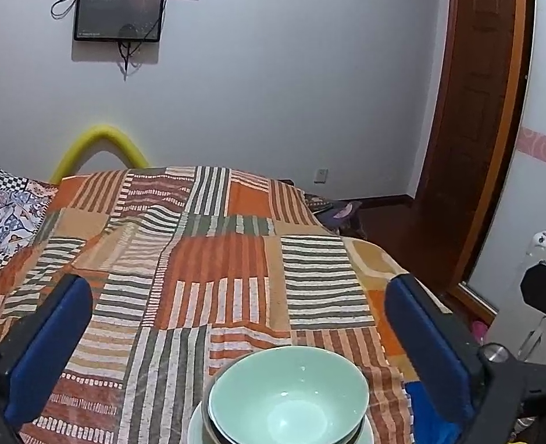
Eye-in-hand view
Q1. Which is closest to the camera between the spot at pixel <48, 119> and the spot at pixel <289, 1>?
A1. The spot at pixel <48, 119>

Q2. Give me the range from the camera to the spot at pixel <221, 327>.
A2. 47 centimeters

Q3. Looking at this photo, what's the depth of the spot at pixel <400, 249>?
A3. 204 centimeters

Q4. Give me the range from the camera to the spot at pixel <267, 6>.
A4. 158 centimeters

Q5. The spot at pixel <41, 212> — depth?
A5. 83 centimeters

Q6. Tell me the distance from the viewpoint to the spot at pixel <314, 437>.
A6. 31 centimeters

